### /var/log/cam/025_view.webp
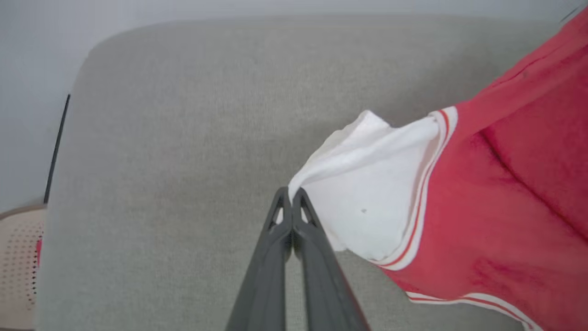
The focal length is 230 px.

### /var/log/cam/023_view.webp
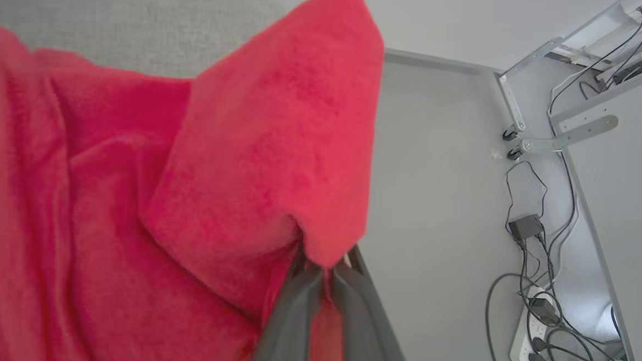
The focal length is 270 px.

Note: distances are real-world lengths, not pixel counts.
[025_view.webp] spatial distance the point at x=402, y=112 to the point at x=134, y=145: 33 centimetres
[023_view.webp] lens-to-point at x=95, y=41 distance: 19 centimetres
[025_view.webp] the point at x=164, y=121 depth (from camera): 28 centimetres
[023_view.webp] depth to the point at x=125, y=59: 20 centimetres
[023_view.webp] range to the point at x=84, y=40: 19 centimetres
